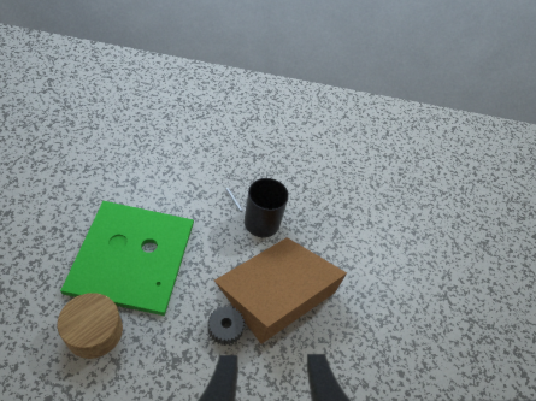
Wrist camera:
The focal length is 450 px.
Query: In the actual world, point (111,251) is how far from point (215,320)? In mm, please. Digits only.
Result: 135
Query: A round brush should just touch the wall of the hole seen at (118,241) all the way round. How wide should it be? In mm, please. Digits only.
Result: 19
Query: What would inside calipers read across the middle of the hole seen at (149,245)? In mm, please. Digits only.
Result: 17
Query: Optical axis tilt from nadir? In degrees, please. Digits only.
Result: 38
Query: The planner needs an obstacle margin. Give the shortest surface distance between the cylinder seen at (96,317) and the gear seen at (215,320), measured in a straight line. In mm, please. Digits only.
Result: 81
